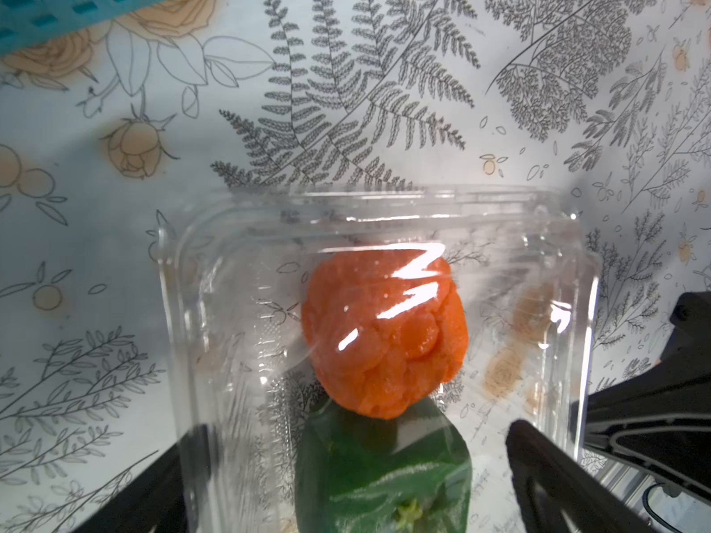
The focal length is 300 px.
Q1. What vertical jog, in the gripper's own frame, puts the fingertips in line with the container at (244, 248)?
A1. 37 mm up

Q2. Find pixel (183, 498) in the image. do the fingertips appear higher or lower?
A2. higher

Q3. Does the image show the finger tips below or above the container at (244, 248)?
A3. below

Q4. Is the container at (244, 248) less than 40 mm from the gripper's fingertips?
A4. no

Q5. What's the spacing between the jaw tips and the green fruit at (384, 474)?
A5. approximately 13 mm

